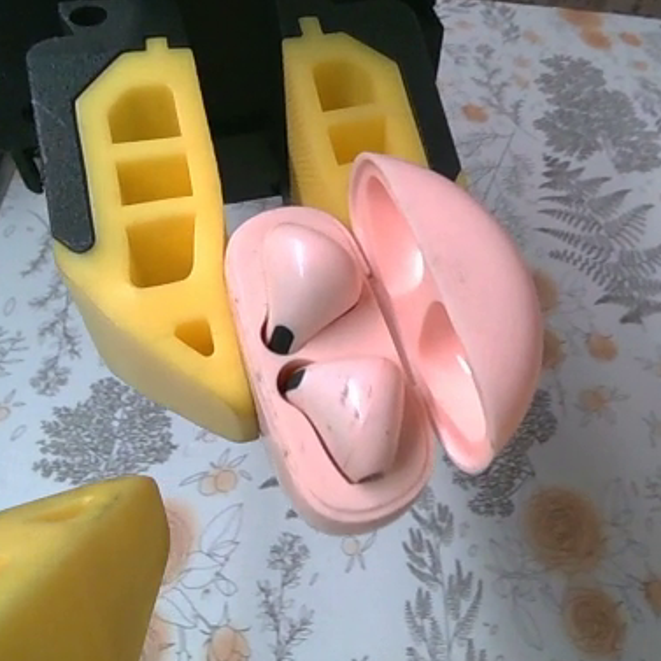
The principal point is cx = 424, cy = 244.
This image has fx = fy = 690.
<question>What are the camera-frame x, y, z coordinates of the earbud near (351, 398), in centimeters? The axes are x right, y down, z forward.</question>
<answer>(-0.9, 1.9, 8.6)</answer>
